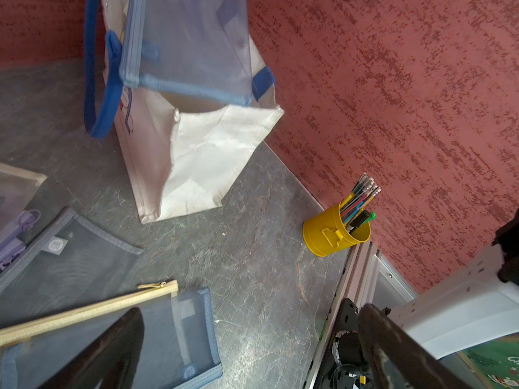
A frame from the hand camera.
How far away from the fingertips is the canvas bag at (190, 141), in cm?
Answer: Something like 19.1 cm.
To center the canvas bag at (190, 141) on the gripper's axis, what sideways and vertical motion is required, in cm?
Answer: Move 6.8 cm to the left and 2.7 cm up.
